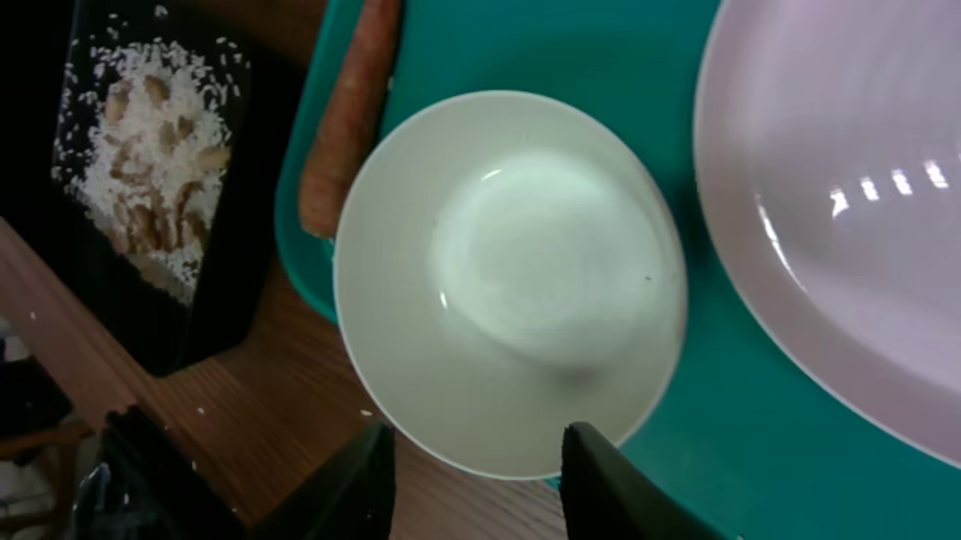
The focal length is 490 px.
hmm, the teal tray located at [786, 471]... left of my hand or right? Answer in JSON.
Answer: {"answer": "right"}
Using the camera on the wrist, should the hand be nudged up or down to point right at the teal tray? Answer in JSON.
Answer: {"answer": "down"}
